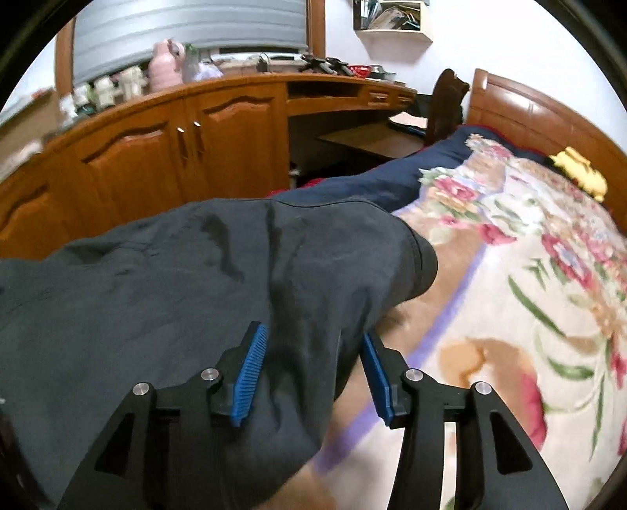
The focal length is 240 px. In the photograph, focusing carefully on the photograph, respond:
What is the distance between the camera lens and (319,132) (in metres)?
1.07

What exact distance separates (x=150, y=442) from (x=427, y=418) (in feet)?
0.25

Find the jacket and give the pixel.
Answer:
(195,298)

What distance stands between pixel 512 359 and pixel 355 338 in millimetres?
117

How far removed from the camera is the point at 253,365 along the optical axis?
0.09m

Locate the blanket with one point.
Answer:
(529,274)

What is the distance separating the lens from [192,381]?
0.07 m

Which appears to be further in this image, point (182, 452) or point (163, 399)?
point (163, 399)

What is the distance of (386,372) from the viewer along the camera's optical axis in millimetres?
74

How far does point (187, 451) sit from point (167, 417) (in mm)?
24

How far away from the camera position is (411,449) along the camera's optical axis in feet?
0.14

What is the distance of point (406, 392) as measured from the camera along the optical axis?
0.216 ft

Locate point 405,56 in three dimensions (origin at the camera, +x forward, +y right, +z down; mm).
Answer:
(1177, 644, -1402)

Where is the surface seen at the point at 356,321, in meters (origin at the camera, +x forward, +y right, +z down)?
(0.109, 0.020, 0.028)

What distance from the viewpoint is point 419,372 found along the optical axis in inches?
2.77

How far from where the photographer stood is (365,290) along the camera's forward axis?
0.12 meters

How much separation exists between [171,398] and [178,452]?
0.03 meters
